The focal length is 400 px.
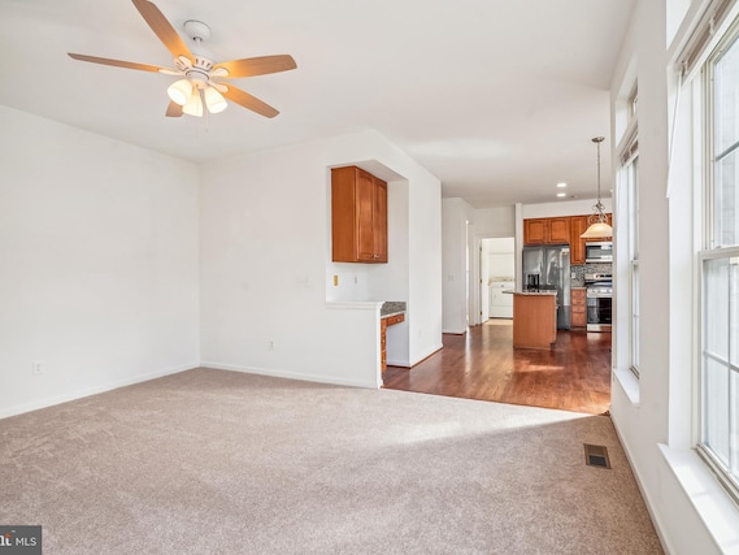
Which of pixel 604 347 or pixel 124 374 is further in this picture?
pixel 604 347

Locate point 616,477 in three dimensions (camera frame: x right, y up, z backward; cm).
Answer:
(138, -112, -224)

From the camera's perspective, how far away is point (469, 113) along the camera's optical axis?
3.71 meters

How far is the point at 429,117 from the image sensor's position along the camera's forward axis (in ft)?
12.5

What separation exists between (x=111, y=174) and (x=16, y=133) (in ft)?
2.75

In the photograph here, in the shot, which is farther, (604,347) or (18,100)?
(604,347)

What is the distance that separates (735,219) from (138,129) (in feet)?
15.0

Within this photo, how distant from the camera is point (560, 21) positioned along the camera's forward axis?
2375 mm

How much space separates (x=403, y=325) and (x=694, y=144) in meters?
3.74

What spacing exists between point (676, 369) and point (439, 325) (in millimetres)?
4619

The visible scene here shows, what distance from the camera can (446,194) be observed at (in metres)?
7.47

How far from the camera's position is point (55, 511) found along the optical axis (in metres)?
1.97

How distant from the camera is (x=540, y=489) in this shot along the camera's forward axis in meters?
2.13

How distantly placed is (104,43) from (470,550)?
347cm

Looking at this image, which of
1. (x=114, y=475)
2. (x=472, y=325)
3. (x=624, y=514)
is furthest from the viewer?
(x=472, y=325)

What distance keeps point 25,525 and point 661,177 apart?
3.31m

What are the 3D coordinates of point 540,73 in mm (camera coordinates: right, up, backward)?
(1274, 1516, -2968)

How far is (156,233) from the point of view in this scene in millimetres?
4667

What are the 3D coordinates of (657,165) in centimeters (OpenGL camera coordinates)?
(129, 50, -180)

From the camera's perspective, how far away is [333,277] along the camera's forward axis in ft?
14.9

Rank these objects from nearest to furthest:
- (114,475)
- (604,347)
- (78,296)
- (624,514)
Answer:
(624,514) → (114,475) → (78,296) → (604,347)

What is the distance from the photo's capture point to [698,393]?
1.58 metres

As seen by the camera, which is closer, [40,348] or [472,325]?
[40,348]
